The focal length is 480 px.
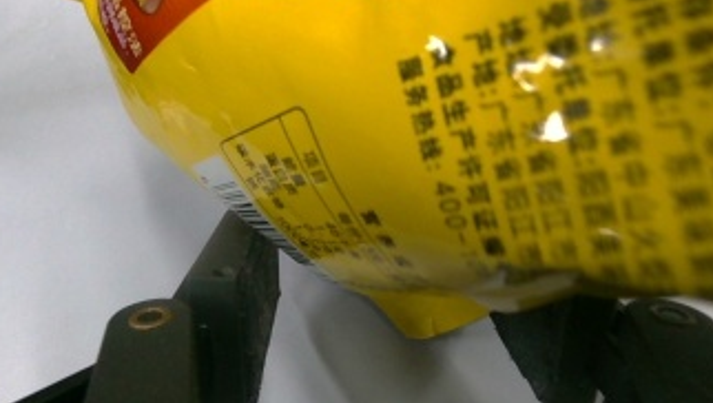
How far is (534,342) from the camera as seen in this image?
3.09 inches

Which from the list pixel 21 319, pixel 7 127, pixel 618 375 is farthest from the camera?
pixel 7 127

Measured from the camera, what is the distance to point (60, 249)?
13.8cm

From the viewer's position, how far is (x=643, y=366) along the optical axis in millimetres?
62

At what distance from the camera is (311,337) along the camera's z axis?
114 millimetres

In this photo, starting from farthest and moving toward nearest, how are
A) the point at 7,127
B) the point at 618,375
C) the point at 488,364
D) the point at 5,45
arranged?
1. the point at 5,45
2. the point at 7,127
3. the point at 488,364
4. the point at 618,375

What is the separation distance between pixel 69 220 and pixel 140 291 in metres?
0.038

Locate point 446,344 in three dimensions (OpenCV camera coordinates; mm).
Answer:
(20, 32, 109)

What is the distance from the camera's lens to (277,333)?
0.116 meters

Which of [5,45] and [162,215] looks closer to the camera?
[162,215]

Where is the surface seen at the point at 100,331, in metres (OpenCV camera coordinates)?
(-0.066, 0.034, 0.122)

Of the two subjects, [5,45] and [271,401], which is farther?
[5,45]

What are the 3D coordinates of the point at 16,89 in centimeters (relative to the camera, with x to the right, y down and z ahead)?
(-13.1, -4.3, 18.1)

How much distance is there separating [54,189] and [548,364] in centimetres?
15.1

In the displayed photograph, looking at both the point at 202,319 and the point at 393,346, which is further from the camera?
the point at 393,346

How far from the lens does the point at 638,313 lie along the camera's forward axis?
0.068 metres

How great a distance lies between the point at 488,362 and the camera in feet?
0.349

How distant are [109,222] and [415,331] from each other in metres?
0.095

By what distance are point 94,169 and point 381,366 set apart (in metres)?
0.112

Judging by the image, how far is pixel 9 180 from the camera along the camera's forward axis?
15.6cm

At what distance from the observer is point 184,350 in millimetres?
59

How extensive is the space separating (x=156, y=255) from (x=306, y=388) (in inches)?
2.28

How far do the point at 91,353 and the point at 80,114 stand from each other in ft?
0.300
